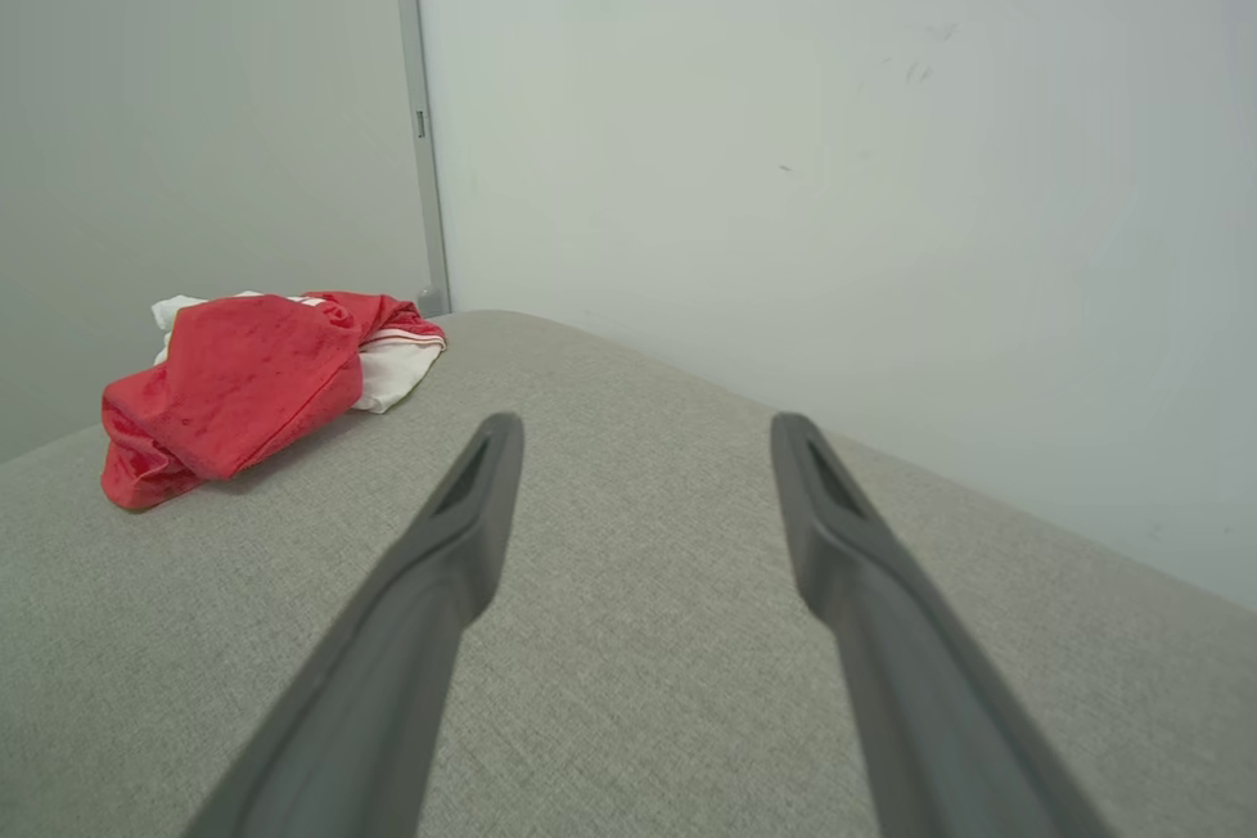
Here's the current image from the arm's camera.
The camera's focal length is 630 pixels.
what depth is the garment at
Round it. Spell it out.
Thirty-nine centimetres
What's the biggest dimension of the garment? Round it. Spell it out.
Twenty-five centimetres
